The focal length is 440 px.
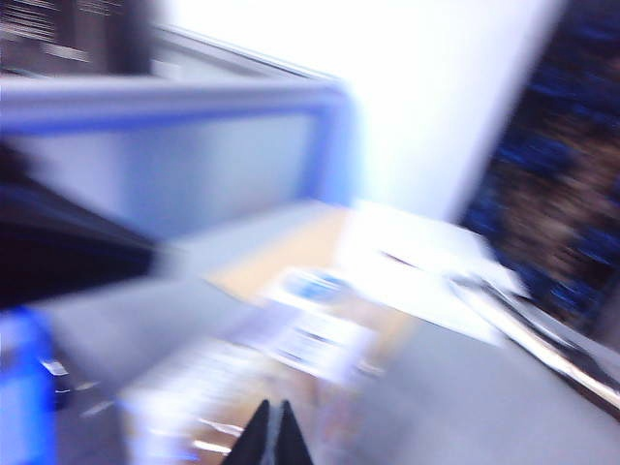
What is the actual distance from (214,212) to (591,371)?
19.15 inches

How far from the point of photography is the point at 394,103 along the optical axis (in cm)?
73.7

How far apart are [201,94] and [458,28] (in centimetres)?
39.7

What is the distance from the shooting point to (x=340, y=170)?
32.79 inches

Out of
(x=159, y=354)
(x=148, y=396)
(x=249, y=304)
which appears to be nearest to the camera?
(x=148, y=396)

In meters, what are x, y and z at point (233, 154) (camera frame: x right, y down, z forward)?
(-0.114, -0.107, 0.614)

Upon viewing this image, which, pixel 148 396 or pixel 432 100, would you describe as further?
pixel 432 100

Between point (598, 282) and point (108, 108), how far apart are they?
55.4 cm

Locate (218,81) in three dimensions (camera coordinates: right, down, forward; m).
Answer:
(-0.117, -0.180, 0.533)

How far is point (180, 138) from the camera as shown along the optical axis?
52.7 centimetres

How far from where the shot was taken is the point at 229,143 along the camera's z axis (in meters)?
0.596

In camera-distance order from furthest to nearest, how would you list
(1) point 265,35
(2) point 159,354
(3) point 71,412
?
(1) point 265,35 → (2) point 159,354 → (3) point 71,412

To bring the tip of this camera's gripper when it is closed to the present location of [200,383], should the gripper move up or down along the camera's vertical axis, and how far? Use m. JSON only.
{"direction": "down", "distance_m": 0.025}

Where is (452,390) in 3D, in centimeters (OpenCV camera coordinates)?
(9.0, 10.4, 28.9)

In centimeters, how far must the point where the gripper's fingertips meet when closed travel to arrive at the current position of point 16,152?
14.3

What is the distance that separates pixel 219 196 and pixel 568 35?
1.589 ft

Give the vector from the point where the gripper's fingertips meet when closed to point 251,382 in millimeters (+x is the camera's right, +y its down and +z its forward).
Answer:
(-18, 25, 87)

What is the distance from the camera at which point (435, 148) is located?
71.5cm

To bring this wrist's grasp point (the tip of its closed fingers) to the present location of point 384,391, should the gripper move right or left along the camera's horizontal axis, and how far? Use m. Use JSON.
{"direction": "right", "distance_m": 0.052}

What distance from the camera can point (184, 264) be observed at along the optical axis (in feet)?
1.154

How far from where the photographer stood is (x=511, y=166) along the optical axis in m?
0.553

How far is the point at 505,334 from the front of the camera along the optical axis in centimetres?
35.7

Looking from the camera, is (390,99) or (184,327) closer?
(184,327)

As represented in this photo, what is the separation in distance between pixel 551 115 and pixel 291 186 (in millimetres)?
405

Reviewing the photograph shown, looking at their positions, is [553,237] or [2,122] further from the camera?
[553,237]

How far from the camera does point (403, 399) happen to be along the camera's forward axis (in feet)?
0.898

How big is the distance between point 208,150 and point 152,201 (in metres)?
0.097
